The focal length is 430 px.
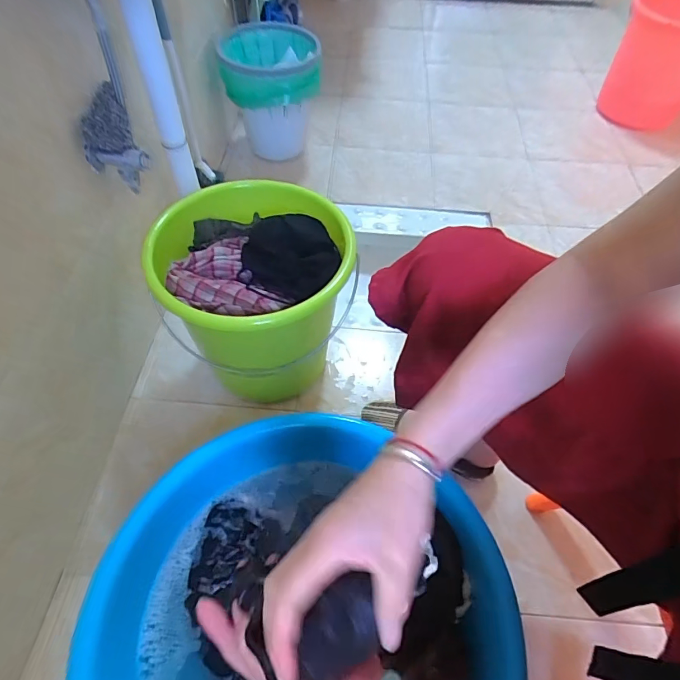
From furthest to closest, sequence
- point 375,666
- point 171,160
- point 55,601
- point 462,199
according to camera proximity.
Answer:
point 462,199
point 171,160
point 55,601
point 375,666

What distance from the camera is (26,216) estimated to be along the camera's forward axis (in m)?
0.533

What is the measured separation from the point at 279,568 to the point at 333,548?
1.70 inches

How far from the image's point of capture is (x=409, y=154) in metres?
1.297

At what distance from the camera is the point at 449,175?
126.2cm

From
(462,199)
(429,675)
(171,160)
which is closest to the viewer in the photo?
(429,675)

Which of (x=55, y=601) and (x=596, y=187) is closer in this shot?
(x=55, y=601)

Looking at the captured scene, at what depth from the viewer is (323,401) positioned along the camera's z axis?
0.834 meters

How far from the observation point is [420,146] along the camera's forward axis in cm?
132.0

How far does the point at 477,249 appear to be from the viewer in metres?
0.410

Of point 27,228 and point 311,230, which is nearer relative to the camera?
point 27,228

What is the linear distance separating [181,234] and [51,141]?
0.211m

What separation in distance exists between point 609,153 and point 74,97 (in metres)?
1.437

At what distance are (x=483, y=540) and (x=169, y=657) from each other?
0.419 meters

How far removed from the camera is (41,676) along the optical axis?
0.587 m

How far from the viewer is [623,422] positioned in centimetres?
39.3

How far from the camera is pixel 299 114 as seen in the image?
114.8 centimetres

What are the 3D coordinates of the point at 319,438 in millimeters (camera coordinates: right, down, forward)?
(-31, 147, 642)

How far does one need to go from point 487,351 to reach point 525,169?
1.175 m

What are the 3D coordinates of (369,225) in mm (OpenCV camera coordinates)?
(79, -305, 1138)

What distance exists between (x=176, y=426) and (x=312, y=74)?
34.86 inches

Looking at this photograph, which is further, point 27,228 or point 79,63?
point 79,63

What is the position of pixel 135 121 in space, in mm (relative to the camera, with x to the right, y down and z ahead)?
(-364, -389, 762)
